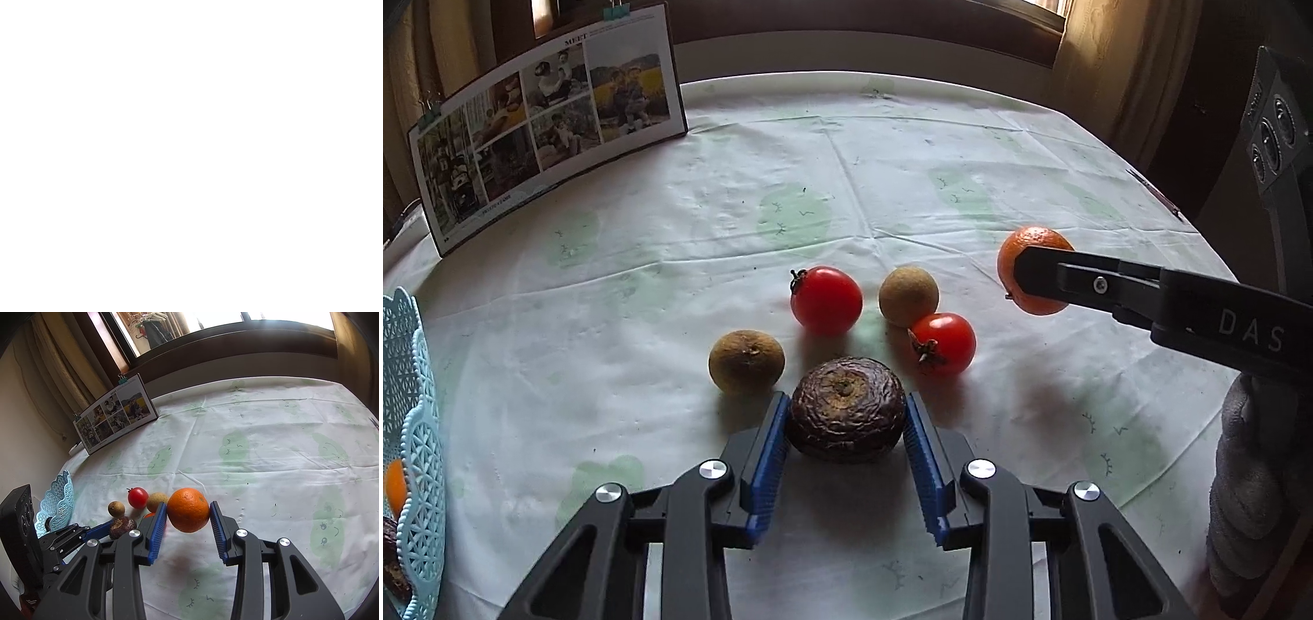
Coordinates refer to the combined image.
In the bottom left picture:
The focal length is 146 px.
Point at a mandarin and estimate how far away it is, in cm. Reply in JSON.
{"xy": [188, 510], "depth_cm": 10.9}
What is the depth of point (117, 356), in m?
0.59
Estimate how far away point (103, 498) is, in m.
0.24
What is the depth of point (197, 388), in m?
0.36
